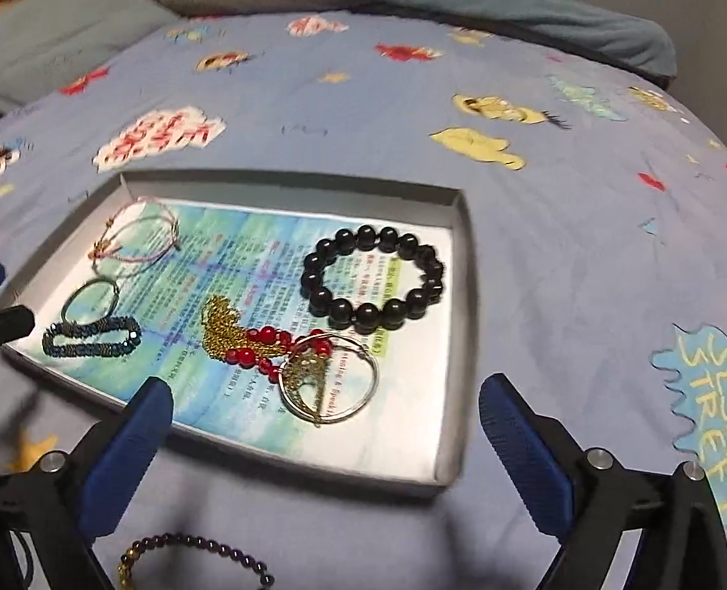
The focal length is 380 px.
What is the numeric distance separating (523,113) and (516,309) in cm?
35.0

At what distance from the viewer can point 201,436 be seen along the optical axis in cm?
13.4

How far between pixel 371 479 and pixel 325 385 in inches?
2.61

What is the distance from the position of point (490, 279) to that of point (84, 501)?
23.7 cm

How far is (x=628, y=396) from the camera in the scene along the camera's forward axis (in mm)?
182

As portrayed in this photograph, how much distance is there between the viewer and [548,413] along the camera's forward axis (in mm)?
178

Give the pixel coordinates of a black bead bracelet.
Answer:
[372,279]

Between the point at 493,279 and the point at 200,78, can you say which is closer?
the point at 493,279

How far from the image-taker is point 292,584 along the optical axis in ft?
0.406

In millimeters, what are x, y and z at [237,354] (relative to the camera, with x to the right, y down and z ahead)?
(-67, 32, 197)

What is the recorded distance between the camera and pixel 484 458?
163 mm

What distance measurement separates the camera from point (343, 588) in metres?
0.124

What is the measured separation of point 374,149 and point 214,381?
0.856ft

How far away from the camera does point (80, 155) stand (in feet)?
1.163

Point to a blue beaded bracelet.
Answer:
(91, 338)

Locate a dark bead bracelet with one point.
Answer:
(196, 584)

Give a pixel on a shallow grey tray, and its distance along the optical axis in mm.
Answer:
(458,341), 196 mm

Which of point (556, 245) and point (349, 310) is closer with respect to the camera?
point (349, 310)

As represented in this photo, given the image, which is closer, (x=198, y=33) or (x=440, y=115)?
(x=440, y=115)

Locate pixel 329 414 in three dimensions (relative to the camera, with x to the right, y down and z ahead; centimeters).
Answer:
(-1.5, 5.8, 17.8)

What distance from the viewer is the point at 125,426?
0.250 feet
